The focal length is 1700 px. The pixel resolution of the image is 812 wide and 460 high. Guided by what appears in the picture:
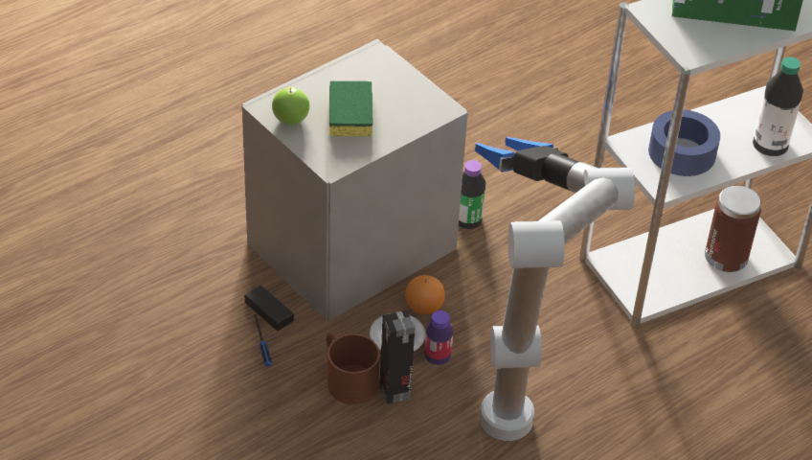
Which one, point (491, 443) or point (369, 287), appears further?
point (369, 287)

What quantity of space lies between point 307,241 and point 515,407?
0.458 m

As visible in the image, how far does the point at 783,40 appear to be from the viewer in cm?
266.6

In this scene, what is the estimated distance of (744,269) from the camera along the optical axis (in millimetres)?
3102

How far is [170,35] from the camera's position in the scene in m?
3.537

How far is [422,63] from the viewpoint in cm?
350.4

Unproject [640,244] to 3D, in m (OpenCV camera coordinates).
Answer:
(0.431, 0.027, 3.137)

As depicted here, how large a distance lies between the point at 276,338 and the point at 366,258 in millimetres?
210

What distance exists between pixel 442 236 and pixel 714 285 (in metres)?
0.498

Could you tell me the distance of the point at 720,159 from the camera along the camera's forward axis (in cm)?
288.7

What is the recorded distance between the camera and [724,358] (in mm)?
2967

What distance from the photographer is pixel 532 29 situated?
3.599m

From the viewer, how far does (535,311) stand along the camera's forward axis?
8.517ft

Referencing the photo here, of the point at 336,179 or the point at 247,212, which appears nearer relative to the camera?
the point at 336,179

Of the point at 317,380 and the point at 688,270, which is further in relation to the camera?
the point at 688,270

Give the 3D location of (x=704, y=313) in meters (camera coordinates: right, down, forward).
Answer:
(0.532, 0.149, 3.040)

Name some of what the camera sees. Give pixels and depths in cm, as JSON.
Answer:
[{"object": "jar", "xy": [733, 228], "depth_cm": 301.2}]

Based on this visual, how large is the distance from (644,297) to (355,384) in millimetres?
532
